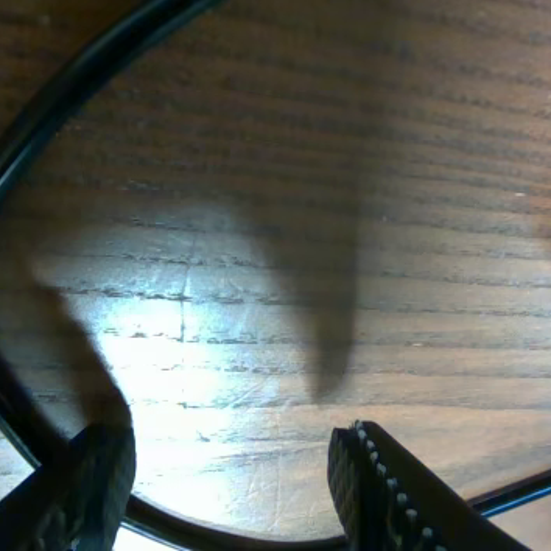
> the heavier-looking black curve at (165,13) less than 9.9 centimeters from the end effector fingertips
Yes.
